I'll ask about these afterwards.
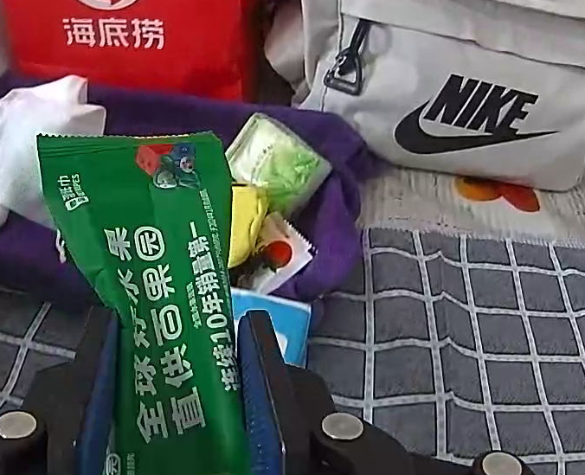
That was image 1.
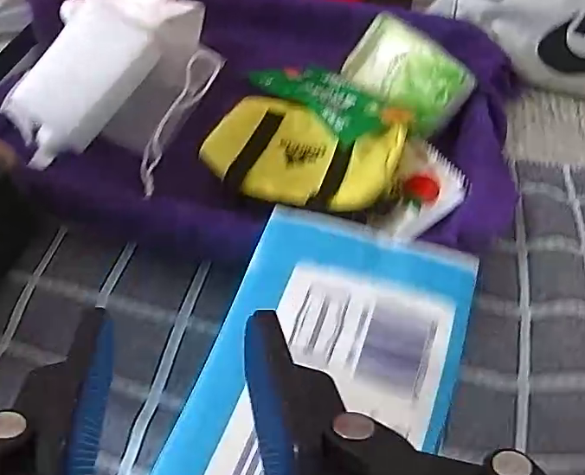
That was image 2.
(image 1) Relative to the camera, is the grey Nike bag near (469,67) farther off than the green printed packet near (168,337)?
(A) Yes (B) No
A
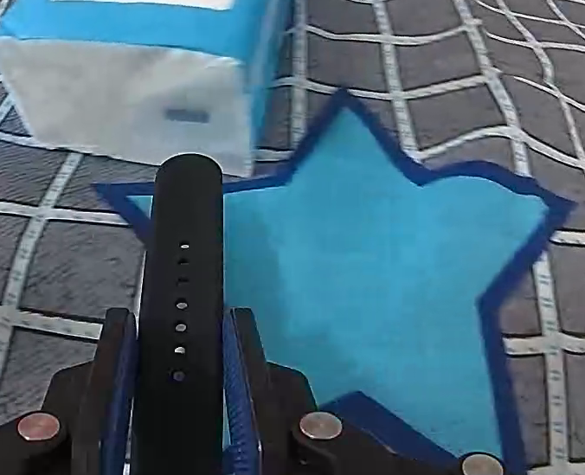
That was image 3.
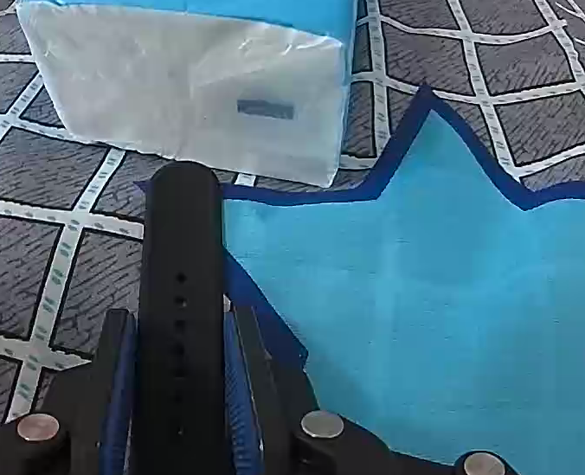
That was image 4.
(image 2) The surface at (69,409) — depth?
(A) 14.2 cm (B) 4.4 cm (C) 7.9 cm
C
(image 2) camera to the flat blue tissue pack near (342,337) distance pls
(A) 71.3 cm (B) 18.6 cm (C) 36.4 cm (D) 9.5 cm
B
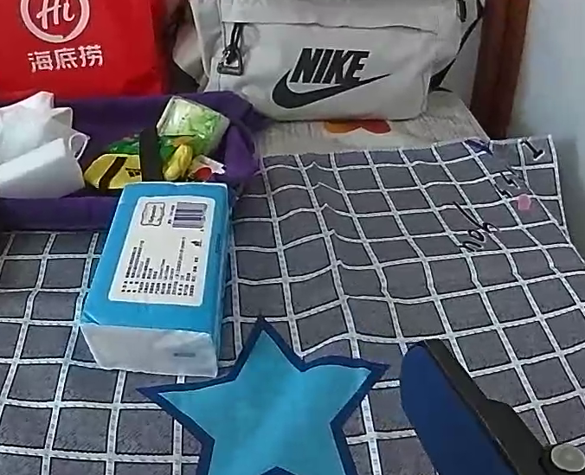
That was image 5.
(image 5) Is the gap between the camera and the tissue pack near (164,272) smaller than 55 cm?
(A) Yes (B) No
A
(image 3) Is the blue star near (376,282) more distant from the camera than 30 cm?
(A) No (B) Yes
A
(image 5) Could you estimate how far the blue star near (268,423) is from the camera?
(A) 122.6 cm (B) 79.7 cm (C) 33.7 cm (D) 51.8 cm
C
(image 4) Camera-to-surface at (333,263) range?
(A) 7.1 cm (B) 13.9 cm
B
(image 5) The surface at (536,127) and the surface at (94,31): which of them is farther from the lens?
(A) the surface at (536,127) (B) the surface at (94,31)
A
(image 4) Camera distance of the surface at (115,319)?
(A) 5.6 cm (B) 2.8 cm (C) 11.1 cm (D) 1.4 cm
C
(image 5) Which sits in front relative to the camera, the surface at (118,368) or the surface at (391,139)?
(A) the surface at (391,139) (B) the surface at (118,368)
B
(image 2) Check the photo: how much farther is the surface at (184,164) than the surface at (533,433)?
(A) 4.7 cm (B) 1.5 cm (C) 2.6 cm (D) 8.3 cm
D
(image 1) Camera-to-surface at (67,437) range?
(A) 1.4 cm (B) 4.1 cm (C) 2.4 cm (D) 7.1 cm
D
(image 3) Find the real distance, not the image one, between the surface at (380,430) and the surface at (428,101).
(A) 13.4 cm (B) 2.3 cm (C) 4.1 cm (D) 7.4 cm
A
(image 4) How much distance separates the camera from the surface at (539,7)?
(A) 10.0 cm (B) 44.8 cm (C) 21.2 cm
C
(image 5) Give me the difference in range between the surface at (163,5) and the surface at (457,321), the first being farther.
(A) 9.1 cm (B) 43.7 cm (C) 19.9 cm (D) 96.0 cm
C
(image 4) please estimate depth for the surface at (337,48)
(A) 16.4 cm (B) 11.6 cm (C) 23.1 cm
B
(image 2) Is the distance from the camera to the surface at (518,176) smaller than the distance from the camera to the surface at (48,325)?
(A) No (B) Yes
A
